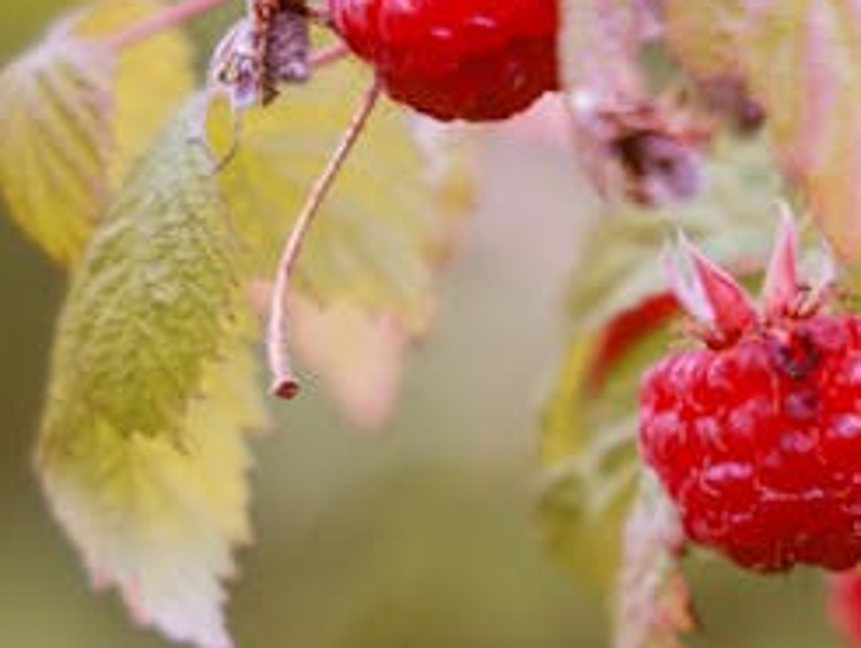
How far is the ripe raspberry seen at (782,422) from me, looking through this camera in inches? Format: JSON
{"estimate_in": 10.0}
